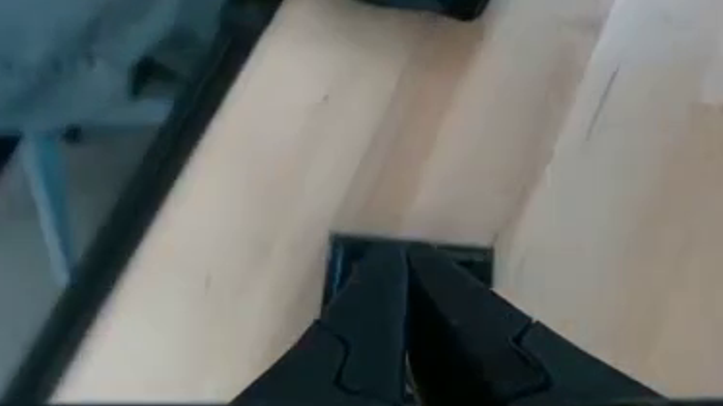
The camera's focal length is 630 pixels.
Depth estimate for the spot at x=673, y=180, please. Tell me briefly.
24.9 cm.
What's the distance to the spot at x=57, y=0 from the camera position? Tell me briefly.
That's 52.0 cm.
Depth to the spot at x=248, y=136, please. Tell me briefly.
About 27.5 cm from the camera.
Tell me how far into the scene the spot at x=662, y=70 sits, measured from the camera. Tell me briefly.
Roughly 26.3 cm from the viewpoint.
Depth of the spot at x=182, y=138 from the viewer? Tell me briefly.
Around 27.8 cm.
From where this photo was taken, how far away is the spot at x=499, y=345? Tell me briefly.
The spot at x=499, y=345 sits about 7.1 cm away.
